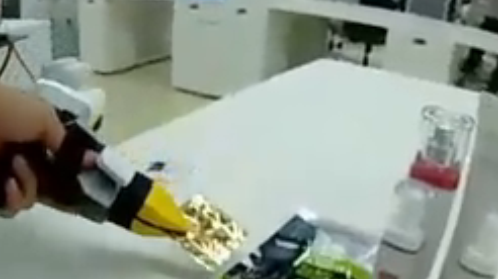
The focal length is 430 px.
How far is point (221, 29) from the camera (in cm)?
276.4
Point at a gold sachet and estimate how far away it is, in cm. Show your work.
Position in the image: (215, 237)
Endpoints: (183, 208), (231, 256)
Size in pixels = √((231 − 183)² + (256 − 208)²) = 68 px
True size ≈ 6.0 cm
Depth = focal length × true size / size in pixels = 430 × 6.0 / 68 = 37.9 cm
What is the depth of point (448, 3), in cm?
387.2
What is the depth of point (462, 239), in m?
0.277
